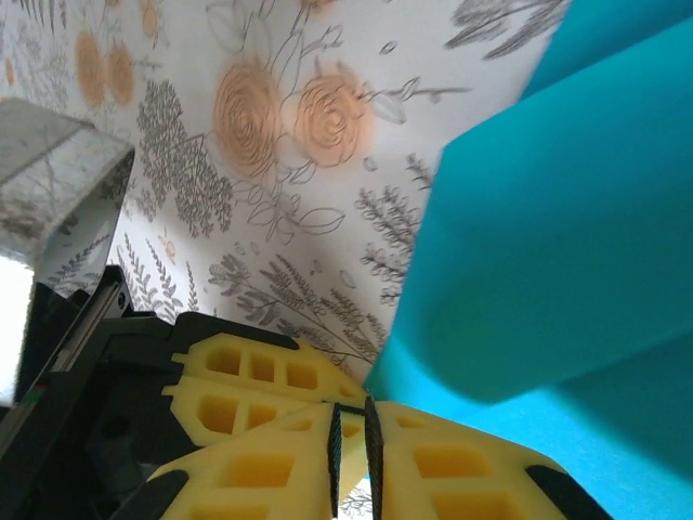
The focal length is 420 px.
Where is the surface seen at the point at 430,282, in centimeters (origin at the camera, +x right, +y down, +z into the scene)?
(2.0, 0.6, 10.7)

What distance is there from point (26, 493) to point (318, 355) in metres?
0.080

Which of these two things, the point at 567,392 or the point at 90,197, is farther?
the point at 567,392

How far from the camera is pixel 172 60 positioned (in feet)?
0.575

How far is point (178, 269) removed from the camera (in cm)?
21.2

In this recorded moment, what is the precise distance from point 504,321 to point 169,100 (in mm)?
167

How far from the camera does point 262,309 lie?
0.169m

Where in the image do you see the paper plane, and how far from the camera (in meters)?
[563, 216], 0.080 meters

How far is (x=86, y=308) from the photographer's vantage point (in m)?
0.132

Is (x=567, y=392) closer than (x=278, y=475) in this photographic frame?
No

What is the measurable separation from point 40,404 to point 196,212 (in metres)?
0.106

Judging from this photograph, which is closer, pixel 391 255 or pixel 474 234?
pixel 474 234

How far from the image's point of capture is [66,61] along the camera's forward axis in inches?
10.00

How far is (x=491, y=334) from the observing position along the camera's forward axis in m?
0.095

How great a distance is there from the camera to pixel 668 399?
8.1cm

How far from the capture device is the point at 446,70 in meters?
0.098

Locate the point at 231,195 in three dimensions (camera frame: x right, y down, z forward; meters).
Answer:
(-0.047, -0.025, 0.167)
